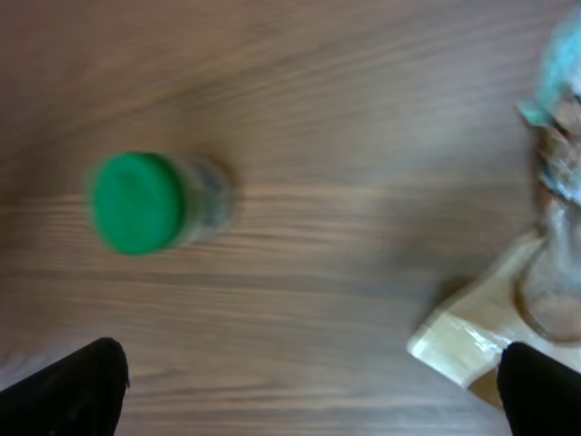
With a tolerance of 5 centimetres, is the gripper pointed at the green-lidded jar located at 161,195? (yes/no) No
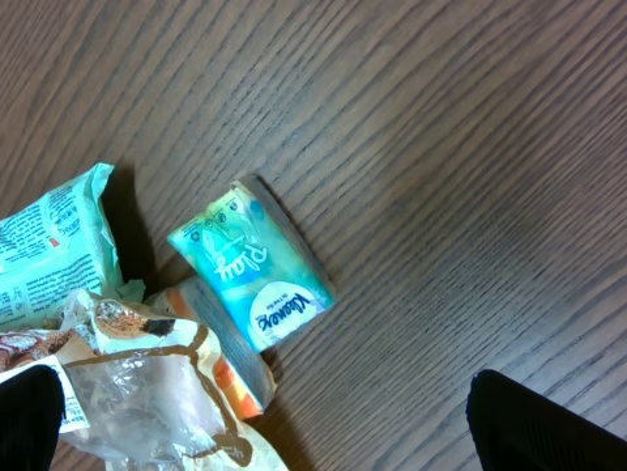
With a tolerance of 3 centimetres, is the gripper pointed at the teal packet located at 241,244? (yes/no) Yes
